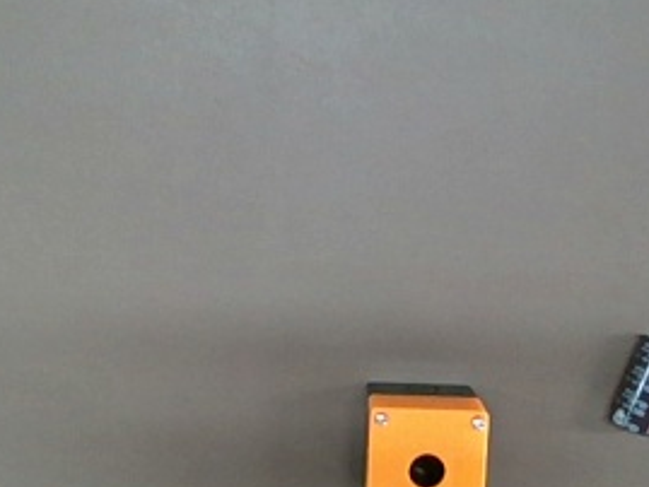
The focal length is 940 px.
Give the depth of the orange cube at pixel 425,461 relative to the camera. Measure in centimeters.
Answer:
Roughly 58.6 centimeters from the viewpoint.
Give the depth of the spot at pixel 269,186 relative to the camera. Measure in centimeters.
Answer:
Roughly 61.3 centimeters from the viewpoint.
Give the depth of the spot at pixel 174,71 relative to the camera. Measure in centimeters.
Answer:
Roughly 60.4 centimeters from the viewpoint.
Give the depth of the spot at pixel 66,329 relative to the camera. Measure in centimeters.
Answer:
Roughly 62.4 centimeters from the viewpoint.
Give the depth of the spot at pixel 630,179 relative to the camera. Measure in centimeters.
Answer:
Roughly 61.2 centimeters from the viewpoint.
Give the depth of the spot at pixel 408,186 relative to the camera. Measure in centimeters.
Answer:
Roughly 61.3 centimeters from the viewpoint.
